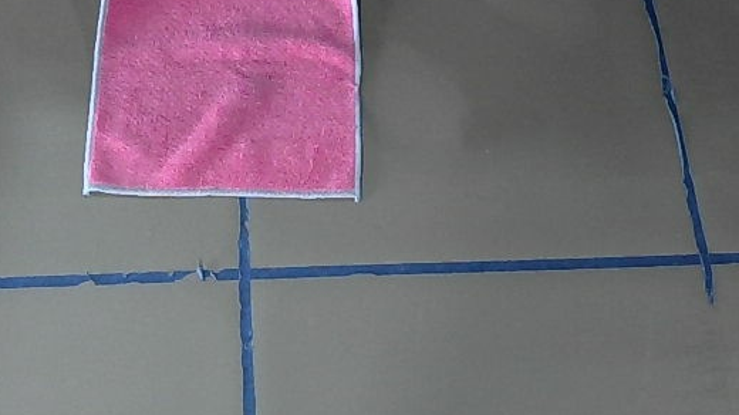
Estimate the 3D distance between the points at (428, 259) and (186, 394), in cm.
23.3
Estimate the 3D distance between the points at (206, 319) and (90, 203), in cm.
14.6
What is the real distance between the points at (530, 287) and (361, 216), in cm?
15.8
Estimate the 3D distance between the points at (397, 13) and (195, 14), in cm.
19.4
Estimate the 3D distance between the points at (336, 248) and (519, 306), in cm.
16.4
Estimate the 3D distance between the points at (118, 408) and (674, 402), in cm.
45.4
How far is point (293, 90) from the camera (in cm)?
90.6
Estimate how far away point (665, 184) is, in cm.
88.6
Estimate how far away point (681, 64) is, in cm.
93.8
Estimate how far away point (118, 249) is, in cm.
84.1
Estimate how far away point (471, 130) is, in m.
0.903
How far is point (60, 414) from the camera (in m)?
0.781
